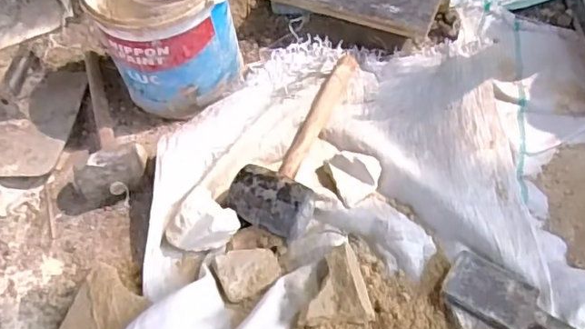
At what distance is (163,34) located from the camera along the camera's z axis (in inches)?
27.07

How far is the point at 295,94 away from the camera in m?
0.820

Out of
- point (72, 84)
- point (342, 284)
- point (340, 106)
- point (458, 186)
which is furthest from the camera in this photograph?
point (72, 84)

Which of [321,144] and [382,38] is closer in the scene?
[321,144]

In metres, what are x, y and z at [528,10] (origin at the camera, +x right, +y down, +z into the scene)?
(0.367, -0.240, 0.879)

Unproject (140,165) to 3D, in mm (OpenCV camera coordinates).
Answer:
(-193, 2, 727)

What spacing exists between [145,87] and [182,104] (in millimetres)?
54

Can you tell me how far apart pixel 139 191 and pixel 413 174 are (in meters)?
0.352

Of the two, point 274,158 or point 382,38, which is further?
point 382,38

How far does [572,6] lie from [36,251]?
849mm

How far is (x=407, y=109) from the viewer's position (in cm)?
80.0

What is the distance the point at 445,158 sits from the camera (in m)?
0.735

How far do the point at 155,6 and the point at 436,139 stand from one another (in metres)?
0.405

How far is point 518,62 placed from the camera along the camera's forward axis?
2.733ft

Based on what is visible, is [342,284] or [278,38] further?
[278,38]

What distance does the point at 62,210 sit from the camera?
2.476 feet

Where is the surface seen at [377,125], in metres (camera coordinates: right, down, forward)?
(0.117, -0.053, 0.782)

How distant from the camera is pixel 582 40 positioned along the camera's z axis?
84.1cm

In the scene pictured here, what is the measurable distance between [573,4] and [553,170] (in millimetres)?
310

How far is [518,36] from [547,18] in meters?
0.066

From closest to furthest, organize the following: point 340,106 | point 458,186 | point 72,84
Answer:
point 458,186
point 340,106
point 72,84

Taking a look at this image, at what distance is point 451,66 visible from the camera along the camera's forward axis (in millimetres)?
799

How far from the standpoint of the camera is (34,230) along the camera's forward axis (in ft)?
2.442
